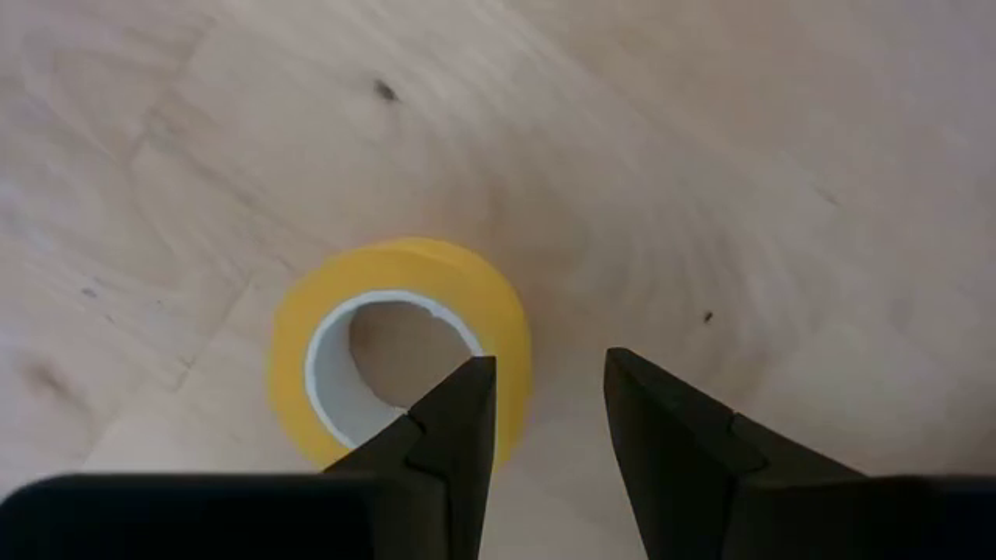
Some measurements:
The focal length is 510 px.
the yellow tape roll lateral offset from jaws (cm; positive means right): -2.8
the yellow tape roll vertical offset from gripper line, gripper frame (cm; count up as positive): +1.7
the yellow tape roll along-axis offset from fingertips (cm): 1.4
